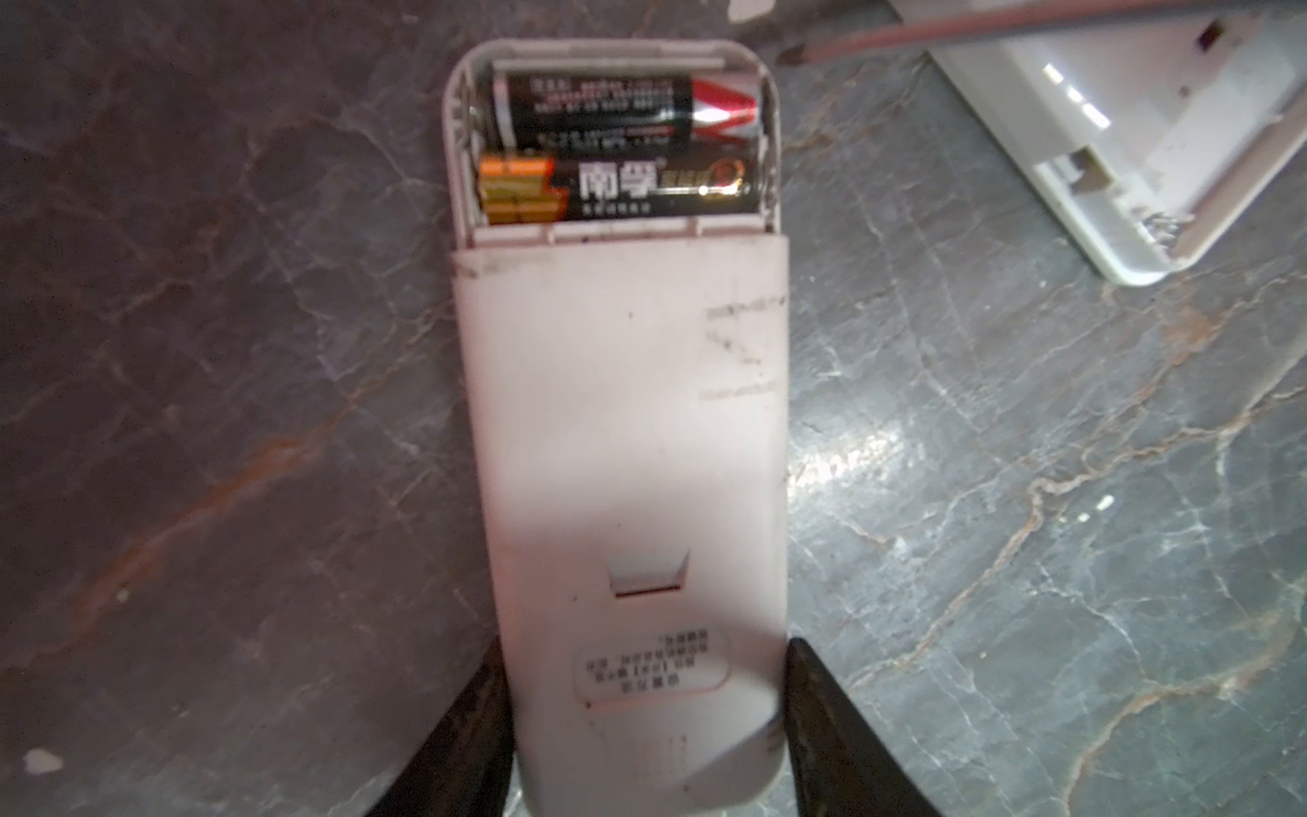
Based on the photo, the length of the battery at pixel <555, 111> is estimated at 0.040m.
